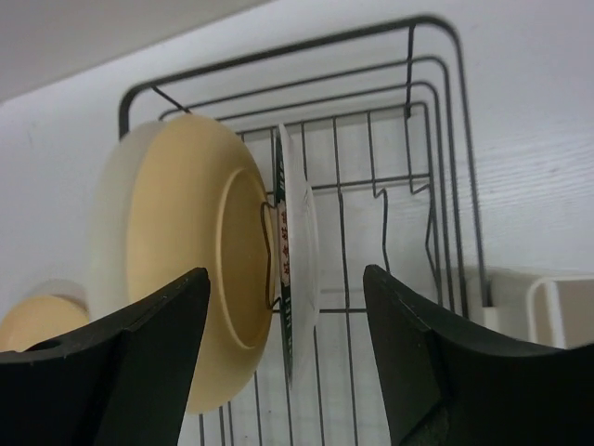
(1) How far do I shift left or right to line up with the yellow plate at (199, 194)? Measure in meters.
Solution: About 0.046 m left, I think.
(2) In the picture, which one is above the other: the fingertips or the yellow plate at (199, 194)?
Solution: The yellow plate at (199, 194) appears above the fingertips in the picture.
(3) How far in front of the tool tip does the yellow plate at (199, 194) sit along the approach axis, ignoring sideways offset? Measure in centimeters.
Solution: About 5.3 cm, forward only.
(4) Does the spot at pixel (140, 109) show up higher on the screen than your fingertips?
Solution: Yes.
